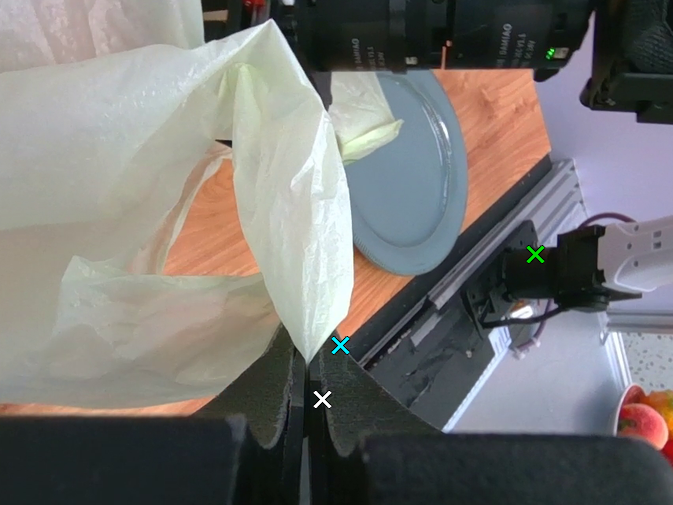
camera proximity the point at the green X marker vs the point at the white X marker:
The point at the white X marker
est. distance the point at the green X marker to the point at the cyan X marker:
545 millimetres
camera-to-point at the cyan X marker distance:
117 millimetres
